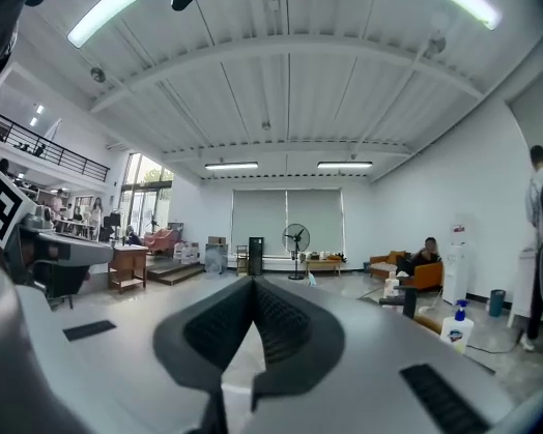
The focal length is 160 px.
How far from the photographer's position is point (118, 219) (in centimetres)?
504.0

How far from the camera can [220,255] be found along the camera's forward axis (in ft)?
12.956

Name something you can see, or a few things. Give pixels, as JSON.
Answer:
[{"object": "bottle", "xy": [310, 278]}]

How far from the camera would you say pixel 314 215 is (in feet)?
15.025

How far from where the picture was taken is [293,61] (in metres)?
1.157

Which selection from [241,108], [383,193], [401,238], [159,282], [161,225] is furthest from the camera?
[161,225]

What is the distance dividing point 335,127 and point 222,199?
12.058ft

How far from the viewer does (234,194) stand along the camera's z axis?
482.6 cm

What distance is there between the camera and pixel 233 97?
163.4cm

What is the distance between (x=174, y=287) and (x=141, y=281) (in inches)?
24.61

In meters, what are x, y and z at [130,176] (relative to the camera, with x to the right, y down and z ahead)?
(-6.523, -1.754, 5.456)

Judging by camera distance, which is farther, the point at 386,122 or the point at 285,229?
the point at 285,229

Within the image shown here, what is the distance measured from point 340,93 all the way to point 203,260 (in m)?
5.005

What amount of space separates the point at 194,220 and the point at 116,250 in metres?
3.015

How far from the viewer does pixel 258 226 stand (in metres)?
4.670

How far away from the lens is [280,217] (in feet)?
15.304

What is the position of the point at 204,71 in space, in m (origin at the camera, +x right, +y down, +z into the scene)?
(-0.698, -1.562, 1.189)

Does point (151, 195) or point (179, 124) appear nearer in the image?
point (179, 124)
